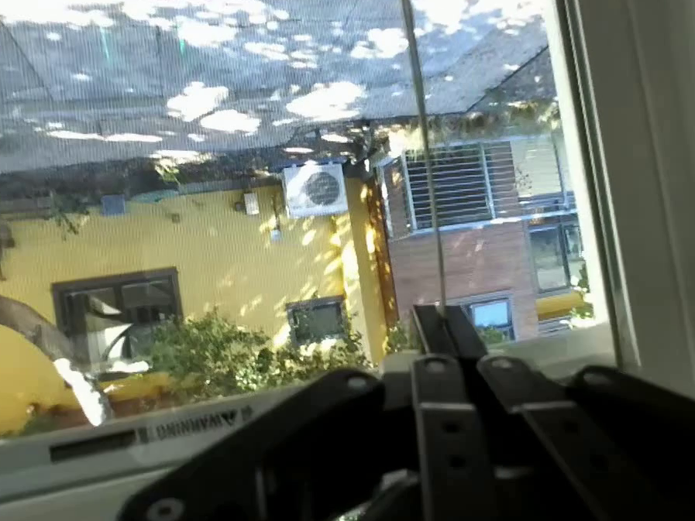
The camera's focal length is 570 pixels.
Straight-line distance, the surface at (52, 503) to the surface at (137, 510): 203mm.
Of the two, the surface at (632, 8) and the surface at (478, 373), the one nearest the camera is the surface at (478, 373).
Measured point to point, the surface at (528, 360) and the surface at (676, 180) are 140mm apart.
Relative to the camera, the surface at (156, 467) sits at a depth of 281mm.
Of the surface at (52, 503) and the surface at (528, 360), the lower depth value goes to the surface at (52, 503).
The estimated depth of the surface at (676, 180) from the camera is 346mm.
